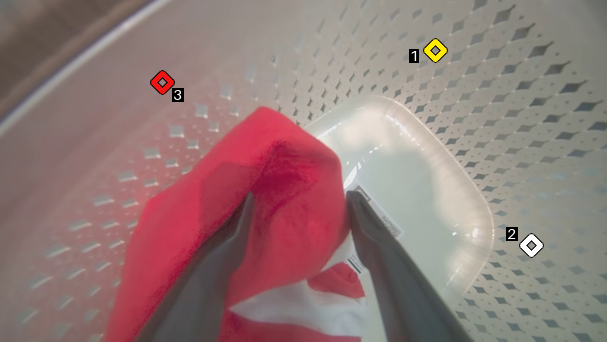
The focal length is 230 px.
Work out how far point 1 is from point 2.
about 5.4 inches
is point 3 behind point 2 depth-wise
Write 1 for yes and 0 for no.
0
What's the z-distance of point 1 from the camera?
about 5.4 inches
